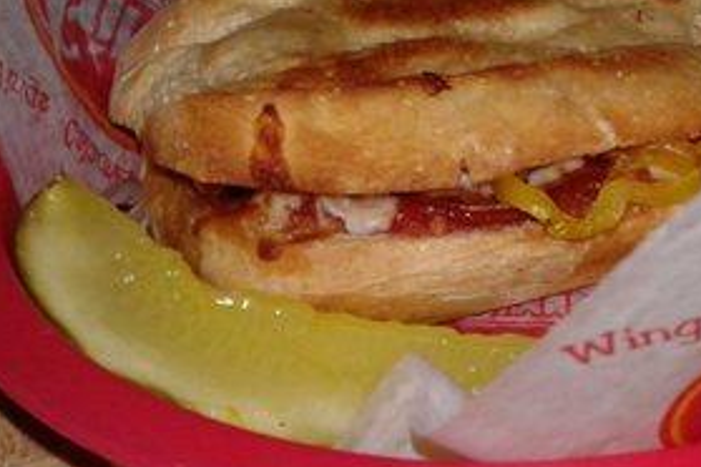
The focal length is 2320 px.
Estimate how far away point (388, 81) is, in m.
0.446
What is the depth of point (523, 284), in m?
0.461
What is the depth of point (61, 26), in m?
0.496
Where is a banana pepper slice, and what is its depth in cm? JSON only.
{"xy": [616, 189], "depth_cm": 45.3}
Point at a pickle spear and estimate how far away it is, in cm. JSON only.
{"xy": [222, 325], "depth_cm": 42.3}
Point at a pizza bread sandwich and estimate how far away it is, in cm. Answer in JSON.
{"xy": [541, 84], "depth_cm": 45.1}
